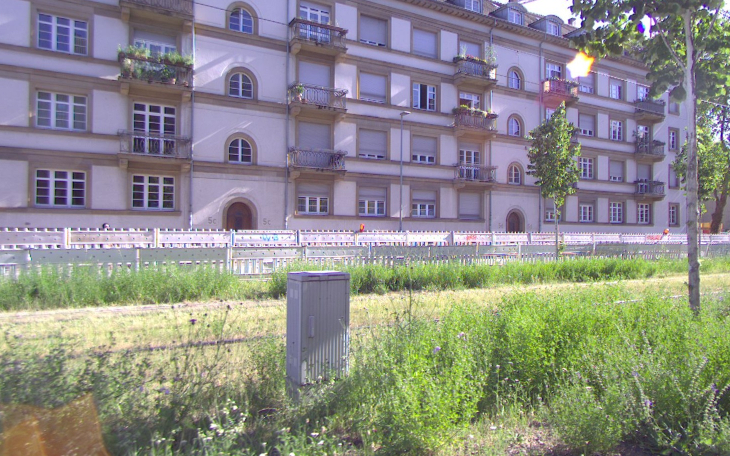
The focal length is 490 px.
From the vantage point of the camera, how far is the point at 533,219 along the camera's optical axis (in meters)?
34.5

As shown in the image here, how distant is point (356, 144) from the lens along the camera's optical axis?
91.1 ft

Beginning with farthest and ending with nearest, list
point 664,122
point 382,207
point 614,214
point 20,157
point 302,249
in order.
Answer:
point 664,122 → point 614,214 → point 382,207 → point 20,157 → point 302,249

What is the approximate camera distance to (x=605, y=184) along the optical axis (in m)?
38.3

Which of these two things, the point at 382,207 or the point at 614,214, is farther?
the point at 614,214

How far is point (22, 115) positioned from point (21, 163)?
1.90 m

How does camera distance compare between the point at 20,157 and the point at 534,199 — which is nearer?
the point at 20,157

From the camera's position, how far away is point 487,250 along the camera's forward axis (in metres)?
17.9

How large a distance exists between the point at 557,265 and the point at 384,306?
380 inches

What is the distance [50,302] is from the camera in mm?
9828

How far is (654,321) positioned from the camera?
15.1ft

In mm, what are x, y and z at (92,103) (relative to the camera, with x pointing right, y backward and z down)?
(-11789, -21472, -5170)

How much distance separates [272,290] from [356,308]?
3274 mm

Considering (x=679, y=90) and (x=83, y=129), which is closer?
(x=679, y=90)

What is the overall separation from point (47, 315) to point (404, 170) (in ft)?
75.0

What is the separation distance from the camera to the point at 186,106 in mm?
23283

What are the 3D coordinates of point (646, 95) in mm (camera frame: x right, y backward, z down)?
(3270, -5650, -1478)

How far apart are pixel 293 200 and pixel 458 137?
1196cm

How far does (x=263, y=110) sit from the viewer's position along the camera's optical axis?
25154 millimetres

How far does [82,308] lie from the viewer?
9.08m

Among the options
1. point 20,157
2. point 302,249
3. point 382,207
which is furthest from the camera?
point 382,207

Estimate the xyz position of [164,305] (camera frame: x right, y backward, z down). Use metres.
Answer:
(-3.88, -9.63, 1.44)

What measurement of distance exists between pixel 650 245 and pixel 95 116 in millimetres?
25644
